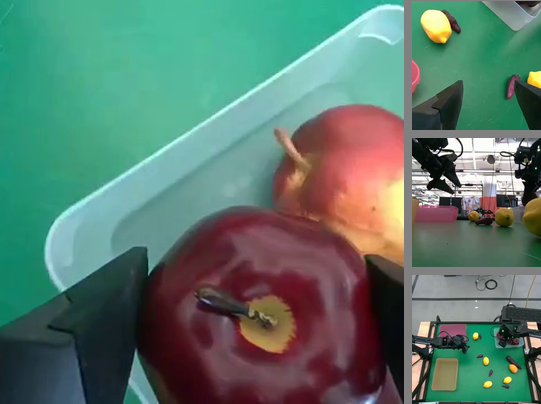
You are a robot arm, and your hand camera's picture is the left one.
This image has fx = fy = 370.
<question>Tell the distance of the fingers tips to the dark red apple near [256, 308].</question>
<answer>About 3.1 cm</answer>
